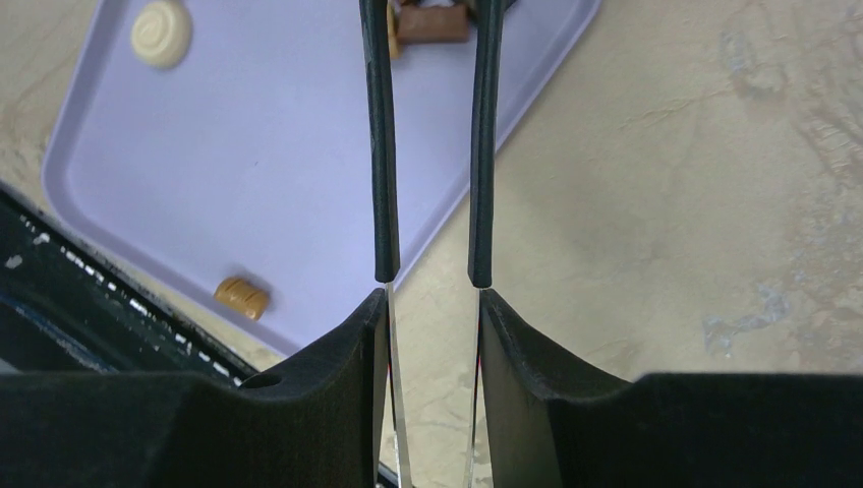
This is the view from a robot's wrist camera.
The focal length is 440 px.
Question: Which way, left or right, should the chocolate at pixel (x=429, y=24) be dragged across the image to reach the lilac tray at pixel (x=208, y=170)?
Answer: left

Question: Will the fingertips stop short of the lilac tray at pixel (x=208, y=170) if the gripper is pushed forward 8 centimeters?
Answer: yep

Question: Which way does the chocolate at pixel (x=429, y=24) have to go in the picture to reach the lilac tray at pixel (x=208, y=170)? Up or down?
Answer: down

